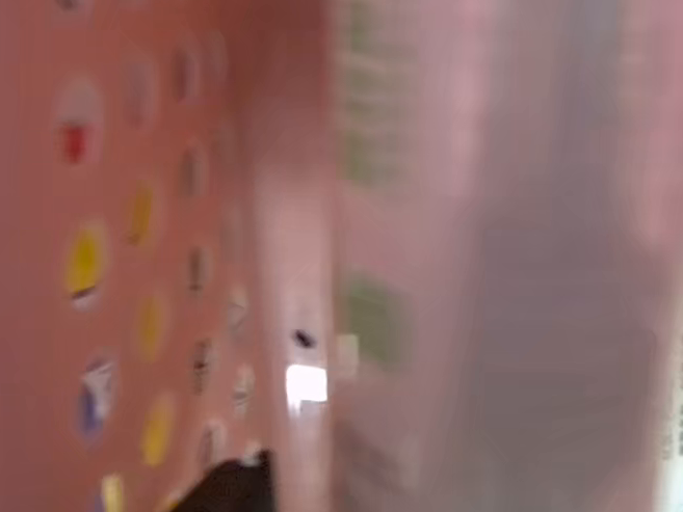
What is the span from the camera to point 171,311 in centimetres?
11.3

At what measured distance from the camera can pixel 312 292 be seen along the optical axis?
0.511 feet

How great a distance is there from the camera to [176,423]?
115mm

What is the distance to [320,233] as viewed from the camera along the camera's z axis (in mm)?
151

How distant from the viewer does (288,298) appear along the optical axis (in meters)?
0.156

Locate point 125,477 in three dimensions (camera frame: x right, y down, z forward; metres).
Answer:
(-0.023, 0.023, 0.101)

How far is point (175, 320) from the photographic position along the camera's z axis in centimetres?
11.5

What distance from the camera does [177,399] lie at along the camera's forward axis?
0.377ft

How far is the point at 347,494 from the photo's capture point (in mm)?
108

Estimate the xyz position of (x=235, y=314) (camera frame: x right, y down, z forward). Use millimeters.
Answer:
(-17, 8, 140)

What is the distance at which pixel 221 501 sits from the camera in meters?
0.100

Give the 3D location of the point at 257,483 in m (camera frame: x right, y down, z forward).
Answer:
(-0.009, 0.026, 0.102)
